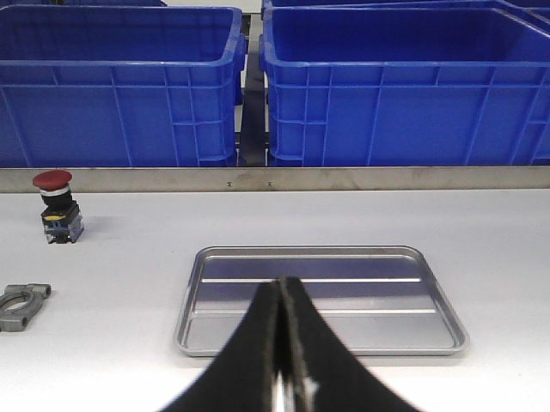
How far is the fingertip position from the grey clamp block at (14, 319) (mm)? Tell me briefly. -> I'd put it at 330 mm.
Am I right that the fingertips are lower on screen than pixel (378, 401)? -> No.
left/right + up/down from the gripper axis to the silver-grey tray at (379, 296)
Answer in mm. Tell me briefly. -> It's 95 mm right and 156 mm down.
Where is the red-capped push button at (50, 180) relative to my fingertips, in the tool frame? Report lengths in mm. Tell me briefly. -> Move 241 mm left, 73 mm down and 330 mm forward.
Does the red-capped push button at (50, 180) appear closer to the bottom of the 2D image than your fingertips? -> No.
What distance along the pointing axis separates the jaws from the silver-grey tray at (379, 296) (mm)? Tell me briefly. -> 241 mm more.
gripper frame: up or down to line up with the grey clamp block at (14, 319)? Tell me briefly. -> Go down.
